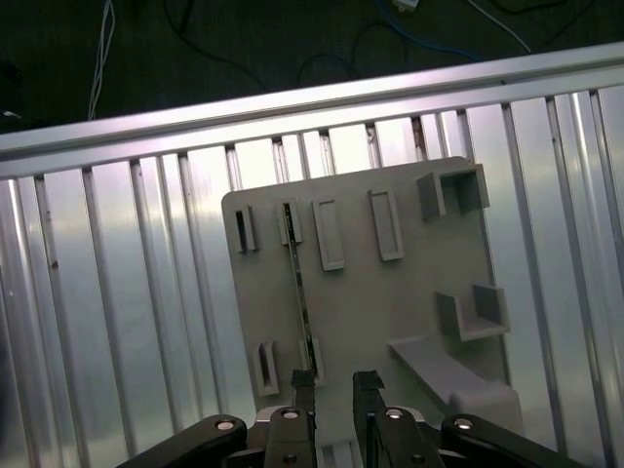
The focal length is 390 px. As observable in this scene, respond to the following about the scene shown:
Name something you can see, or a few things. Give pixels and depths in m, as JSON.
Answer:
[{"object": "grey fixture plate", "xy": [390, 303], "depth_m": 0.315}, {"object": "ribbed aluminium table", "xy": [118, 323], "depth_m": 0.316}]

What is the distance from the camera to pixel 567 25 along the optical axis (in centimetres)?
120.2

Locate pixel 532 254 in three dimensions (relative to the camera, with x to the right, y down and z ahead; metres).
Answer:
(0.190, 0.014, 0.328)

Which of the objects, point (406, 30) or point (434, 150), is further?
point (406, 30)

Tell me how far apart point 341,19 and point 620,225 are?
107.4 cm

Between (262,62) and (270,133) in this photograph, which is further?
(262,62)

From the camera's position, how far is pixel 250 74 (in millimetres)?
1151

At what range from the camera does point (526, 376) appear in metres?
0.325

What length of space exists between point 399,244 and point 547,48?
1.268 metres

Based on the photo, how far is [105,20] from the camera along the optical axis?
1.151 meters

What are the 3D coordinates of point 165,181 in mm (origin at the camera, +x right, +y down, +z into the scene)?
(-122, -47, 320)

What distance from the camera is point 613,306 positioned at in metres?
0.329

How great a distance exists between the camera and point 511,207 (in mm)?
327

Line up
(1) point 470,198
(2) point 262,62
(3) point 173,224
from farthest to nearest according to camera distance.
(2) point 262,62
(3) point 173,224
(1) point 470,198

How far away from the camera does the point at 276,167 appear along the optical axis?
324 millimetres

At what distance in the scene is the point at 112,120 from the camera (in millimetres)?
315

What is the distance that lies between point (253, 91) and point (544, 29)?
930 mm

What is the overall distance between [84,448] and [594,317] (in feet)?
1.455
